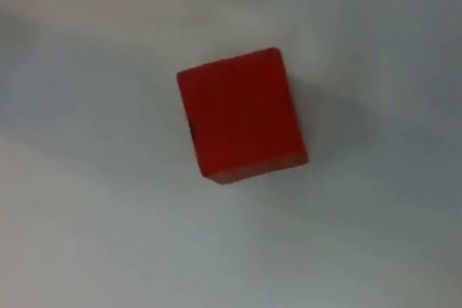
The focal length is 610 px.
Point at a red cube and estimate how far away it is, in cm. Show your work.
Pixel: (238, 100)
Endpoints: (192, 129), (293, 104)
Size in pixels = √((293 - 192)² + (129 - 104)²) = 104 px
Real size ≈ 4.7 cm
Depth = focal length · real size / size in pixels = 610 · 4.7 / 104 = 27.6 cm
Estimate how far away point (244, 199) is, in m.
0.324
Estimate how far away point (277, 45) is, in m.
0.326
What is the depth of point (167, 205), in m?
0.328
